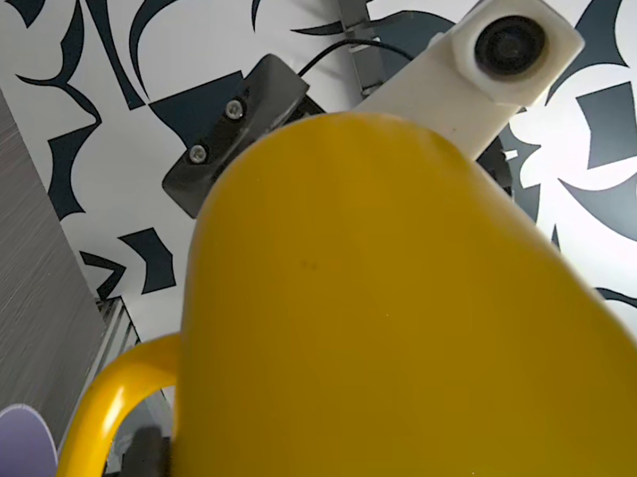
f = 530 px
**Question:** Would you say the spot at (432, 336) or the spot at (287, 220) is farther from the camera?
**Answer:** Farther: the spot at (287, 220)

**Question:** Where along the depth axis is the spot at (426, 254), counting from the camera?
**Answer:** Maybe 8.8 cm.

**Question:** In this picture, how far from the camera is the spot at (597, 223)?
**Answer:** The depth is 81.8 cm.

